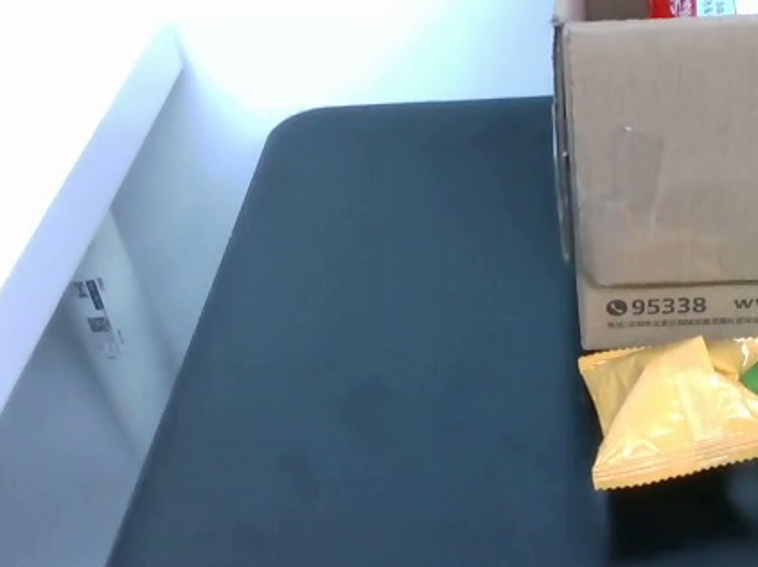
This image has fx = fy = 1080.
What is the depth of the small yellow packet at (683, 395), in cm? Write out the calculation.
Real size ≈ 5.0 cm
Edges: (675, 343), (696, 472)
Size in pixels = √((696 - 675)² + (472 - 343)²) = 131 px
Distance = focal length × real size / size in pixels = 1080 × 5.0 / 131 = 41.2 cm
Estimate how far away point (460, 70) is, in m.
0.615
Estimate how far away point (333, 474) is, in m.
0.404
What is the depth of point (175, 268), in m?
0.705
